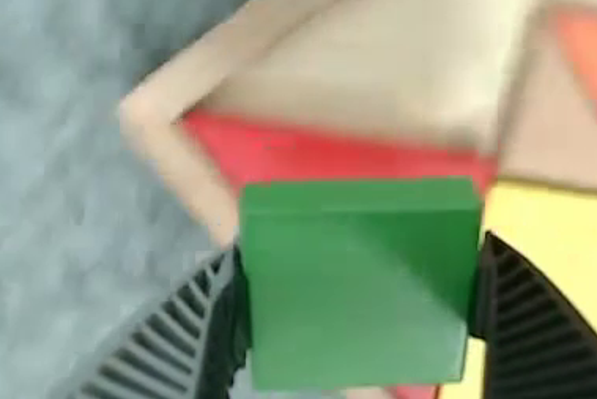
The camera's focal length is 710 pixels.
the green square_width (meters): 0.038
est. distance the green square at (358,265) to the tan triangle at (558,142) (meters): 0.063
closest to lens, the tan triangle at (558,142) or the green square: green square
